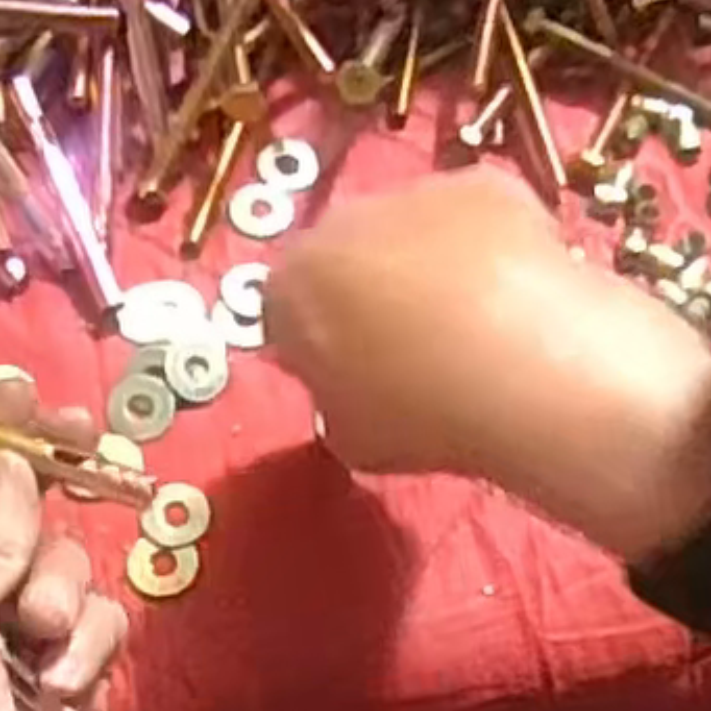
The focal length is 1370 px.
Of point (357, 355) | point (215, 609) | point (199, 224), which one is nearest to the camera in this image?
point (357, 355)

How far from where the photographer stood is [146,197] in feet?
1.551

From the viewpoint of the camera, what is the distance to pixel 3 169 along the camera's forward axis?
1.483 feet

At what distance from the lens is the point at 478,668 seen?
416mm

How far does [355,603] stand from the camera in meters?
0.416

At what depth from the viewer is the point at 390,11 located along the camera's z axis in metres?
0.493

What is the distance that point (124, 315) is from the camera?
453 mm

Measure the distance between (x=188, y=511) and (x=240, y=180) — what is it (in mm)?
131

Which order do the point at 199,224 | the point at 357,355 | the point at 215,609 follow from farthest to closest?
the point at 199,224, the point at 215,609, the point at 357,355

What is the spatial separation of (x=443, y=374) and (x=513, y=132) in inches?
8.79

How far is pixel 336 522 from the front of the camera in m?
0.425

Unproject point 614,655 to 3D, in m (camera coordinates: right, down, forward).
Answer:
(0.079, 0.092, 0.421)

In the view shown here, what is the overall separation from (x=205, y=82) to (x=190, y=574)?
0.169 meters

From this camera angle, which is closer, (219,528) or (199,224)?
(219,528)

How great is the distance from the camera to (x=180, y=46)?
0.494m

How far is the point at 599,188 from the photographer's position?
497 mm

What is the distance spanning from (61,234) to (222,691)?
16.1 centimetres

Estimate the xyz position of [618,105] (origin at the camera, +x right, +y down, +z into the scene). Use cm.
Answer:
(9.6, -9.2, 52.0)

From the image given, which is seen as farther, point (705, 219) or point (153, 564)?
point (705, 219)

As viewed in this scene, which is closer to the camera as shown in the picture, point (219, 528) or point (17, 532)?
point (17, 532)

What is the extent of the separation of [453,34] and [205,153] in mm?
105

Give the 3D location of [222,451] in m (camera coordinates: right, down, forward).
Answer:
(-0.042, 0.030, 0.434)

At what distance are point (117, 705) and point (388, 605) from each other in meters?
0.087
